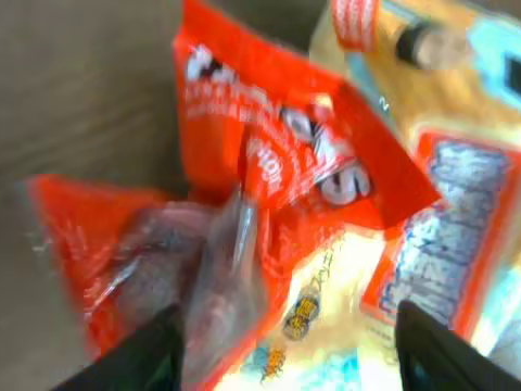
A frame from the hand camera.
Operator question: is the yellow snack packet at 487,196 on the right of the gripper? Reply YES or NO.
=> YES
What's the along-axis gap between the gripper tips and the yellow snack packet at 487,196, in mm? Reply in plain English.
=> Projected onto the approach axis, the distance from the fingertips to the yellow snack packet at 487,196 comes to 54 millimetres.
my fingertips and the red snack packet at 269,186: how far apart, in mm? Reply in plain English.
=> The red snack packet at 269,186 sits 51 millimetres from the gripper's fingertips.
